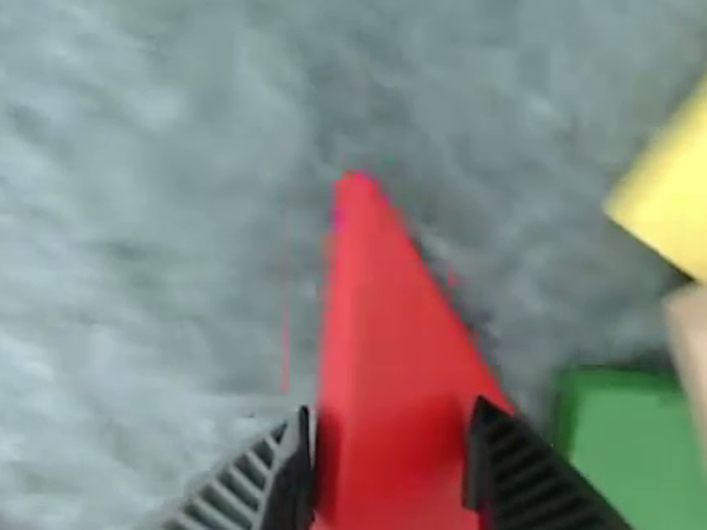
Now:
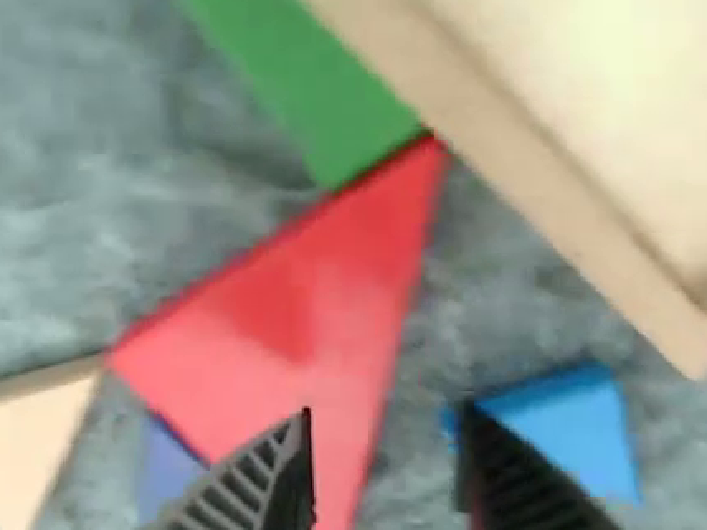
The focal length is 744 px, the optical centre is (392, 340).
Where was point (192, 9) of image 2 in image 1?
[607, 414]
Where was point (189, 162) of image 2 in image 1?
hidden
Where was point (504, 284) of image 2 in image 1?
out of view
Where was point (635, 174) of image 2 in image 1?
out of view
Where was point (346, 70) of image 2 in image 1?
[692, 490]
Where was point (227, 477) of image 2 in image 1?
on the gripper
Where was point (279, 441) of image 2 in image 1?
on the gripper
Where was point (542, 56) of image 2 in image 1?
out of view
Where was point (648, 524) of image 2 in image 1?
out of view
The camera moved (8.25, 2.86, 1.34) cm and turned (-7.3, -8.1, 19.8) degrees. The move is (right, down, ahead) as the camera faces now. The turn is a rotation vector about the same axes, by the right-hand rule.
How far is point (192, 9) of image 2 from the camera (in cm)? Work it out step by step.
In image 1: (607, 414)
Lens distortion: small
Without the rotation = (607, 414) rotated by (7.3, 8.1, -19.8) degrees = (722, 222)
Shift in x = 722 - 192 = 530 px
Pixels from centre = 722 - 392 = 330 px
Depth = (focal length * move right - pixels from centre * move ahead) / shift = (744 * 8.25 - 330 * 1.34) / 530 = (6138 - 442.2) / 530 = 5695.8 / 530 = 10.7 cm
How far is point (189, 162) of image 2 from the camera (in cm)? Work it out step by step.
In image 1: hidden, so can't triangulate
Depth by eye ~ 12.6 cm
